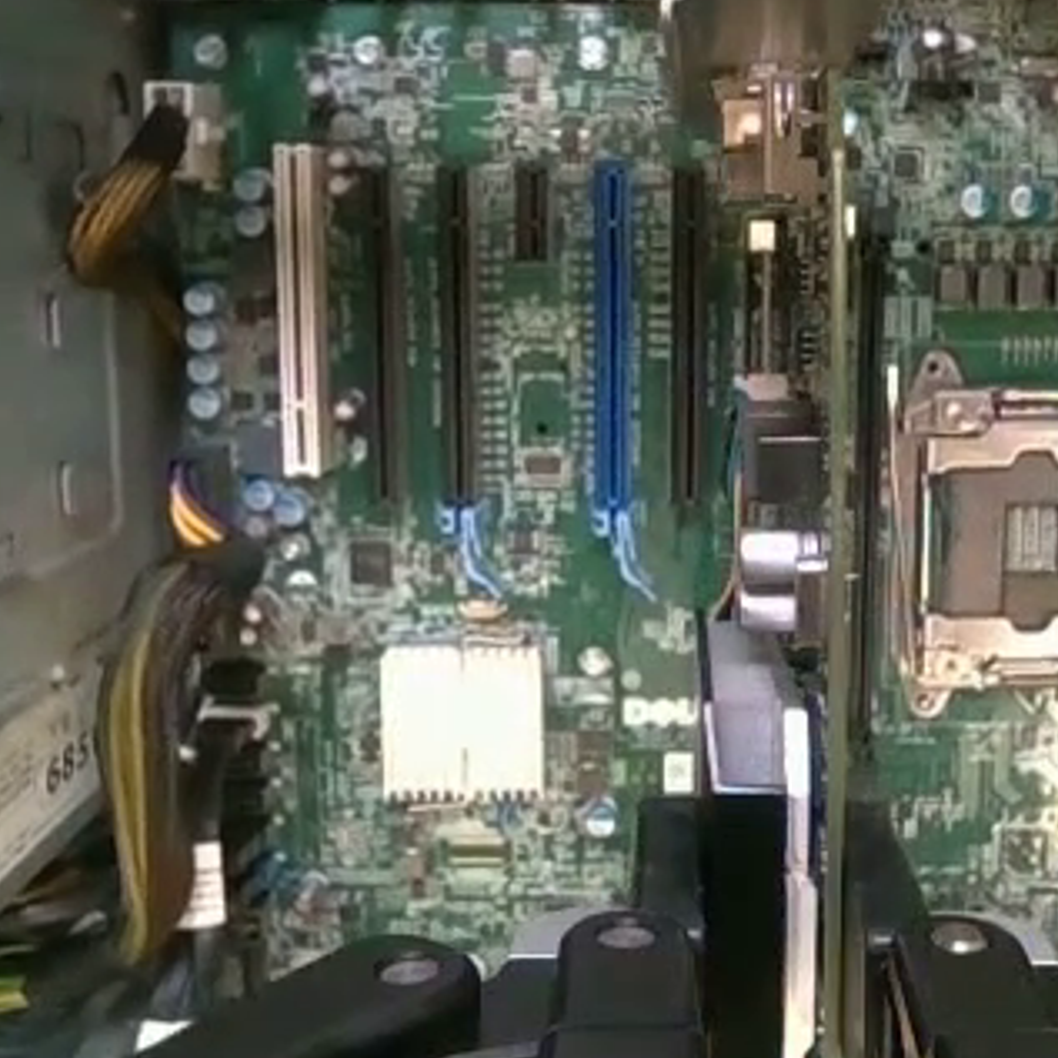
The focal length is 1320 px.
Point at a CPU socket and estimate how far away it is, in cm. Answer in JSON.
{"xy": [1026, 495], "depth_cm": 35.9}
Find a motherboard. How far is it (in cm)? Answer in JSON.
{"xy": [515, 388], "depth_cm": 35.5}
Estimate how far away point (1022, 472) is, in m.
0.358
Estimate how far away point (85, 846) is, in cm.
32.3
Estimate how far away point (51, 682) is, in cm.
29.7
